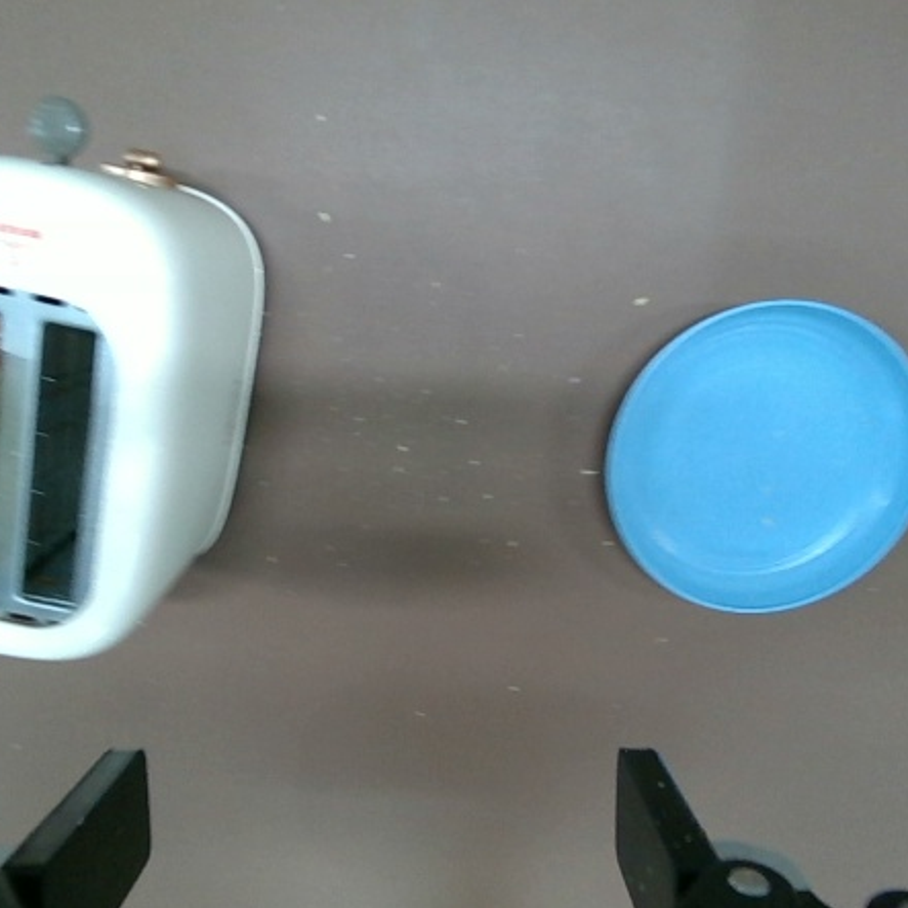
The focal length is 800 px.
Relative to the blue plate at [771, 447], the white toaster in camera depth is closer.
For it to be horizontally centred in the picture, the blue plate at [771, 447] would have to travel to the left.
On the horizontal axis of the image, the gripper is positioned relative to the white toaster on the right.
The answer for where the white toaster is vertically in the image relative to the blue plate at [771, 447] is up.
